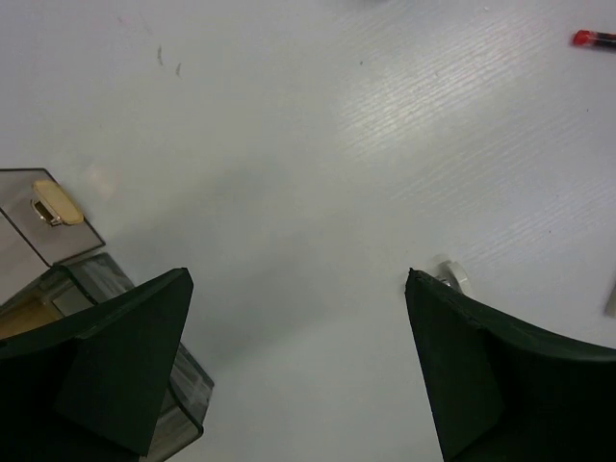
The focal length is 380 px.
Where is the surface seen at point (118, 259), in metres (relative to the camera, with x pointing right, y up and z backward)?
(-0.162, -0.024, -0.315)

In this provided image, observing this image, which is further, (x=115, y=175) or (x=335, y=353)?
(x=335, y=353)

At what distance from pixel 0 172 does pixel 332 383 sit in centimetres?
31.7

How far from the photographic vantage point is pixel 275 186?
0.984ft

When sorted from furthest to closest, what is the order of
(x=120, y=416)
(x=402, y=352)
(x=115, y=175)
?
1. (x=402, y=352)
2. (x=115, y=175)
3. (x=120, y=416)

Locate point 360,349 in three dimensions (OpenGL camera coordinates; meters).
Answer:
(0.042, -0.103, -0.327)

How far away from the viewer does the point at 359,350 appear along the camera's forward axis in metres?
0.33

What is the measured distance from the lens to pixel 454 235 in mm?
305

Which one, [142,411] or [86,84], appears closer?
[142,411]

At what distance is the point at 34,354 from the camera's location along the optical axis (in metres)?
0.07

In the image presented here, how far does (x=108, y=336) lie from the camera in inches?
3.57

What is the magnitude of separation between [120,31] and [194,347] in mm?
260

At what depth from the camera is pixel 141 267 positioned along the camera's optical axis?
0.32 m

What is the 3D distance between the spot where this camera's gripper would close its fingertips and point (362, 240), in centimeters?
16.6

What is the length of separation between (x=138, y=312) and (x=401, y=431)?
12.39 inches

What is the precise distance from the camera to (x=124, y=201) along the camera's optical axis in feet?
1.00

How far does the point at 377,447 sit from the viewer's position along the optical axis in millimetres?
346

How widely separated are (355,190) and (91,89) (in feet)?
0.72

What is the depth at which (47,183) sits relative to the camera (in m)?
0.29

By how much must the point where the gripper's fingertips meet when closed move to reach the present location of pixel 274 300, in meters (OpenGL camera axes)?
(-0.024, -0.040, -0.170)

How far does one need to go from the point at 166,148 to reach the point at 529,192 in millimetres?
290

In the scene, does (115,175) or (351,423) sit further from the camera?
(351,423)

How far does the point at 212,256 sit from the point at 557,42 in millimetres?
310

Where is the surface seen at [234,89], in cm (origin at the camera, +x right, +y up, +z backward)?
(-5.9, 10.8, -28.6)

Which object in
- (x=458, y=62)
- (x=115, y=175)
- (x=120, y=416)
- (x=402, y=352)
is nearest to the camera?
(x=120, y=416)

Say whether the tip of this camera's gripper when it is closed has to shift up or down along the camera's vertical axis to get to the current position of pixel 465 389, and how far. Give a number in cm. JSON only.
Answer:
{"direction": "down", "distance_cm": 2.1}

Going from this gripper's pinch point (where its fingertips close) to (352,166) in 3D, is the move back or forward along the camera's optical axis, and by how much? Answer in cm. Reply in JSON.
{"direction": "forward", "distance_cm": 14.6}
